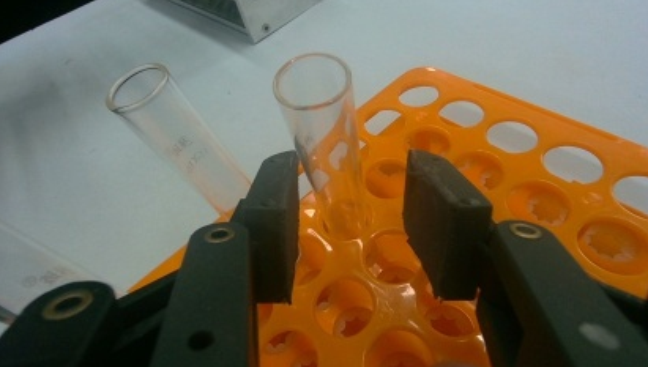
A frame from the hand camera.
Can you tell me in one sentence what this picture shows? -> A dark two-fingered gripper is positioned around a clear test tube at an orange rack full of round holes, with more clear glassware nearby on a pale surface.
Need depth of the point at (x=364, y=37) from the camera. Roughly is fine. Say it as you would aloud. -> two hundred eighty-one millimetres
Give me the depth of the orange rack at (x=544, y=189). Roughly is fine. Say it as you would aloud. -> one hundred fourteen millimetres
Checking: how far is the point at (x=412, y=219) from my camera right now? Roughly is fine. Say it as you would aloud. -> ninety millimetres
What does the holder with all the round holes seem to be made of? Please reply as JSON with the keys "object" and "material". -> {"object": "holder with round holes", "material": "plastic"}
